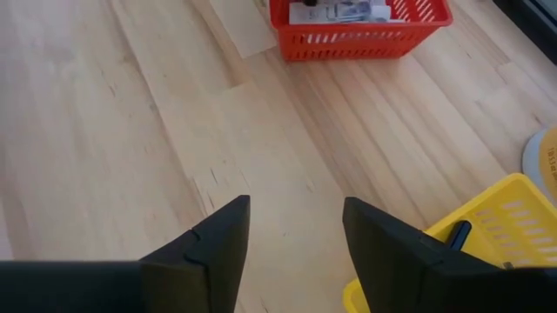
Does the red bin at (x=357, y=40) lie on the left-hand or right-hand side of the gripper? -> right
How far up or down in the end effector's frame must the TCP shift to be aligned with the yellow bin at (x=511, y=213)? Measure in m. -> 0.054 meters down
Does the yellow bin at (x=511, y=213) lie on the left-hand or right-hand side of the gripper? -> right
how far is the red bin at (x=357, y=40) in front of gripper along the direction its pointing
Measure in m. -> 0.171 meters
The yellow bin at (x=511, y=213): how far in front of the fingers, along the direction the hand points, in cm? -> 8.1 centimeters
